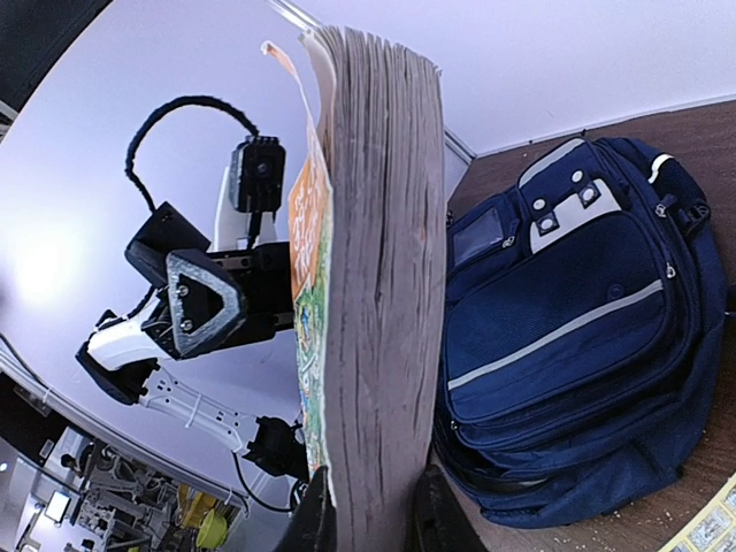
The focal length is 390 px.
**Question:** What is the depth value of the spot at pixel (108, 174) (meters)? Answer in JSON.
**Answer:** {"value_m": 0.642}

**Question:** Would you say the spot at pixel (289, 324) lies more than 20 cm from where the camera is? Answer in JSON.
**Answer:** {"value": true}

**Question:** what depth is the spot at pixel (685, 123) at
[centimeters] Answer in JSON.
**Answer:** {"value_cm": 38.8}

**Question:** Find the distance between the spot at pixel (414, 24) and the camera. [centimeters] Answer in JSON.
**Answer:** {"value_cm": 64.4}

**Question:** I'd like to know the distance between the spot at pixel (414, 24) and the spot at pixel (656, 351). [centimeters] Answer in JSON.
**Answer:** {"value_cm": 69.0}

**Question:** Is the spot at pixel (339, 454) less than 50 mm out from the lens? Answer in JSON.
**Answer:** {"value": false}

